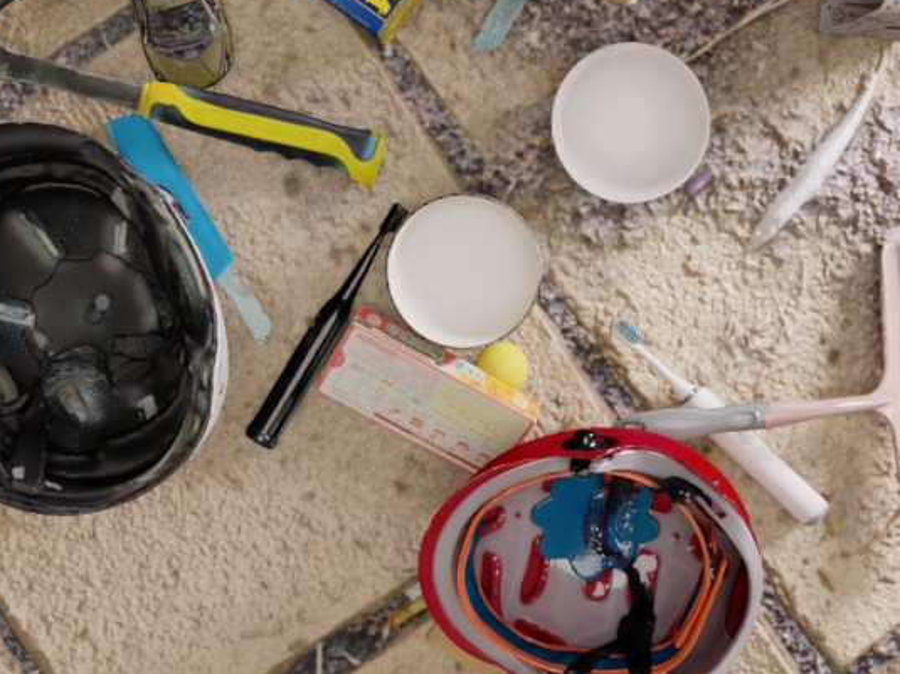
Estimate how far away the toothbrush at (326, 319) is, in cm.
118.3
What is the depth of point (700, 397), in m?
1.190
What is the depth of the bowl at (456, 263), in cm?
116.5
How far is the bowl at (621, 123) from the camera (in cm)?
116.7
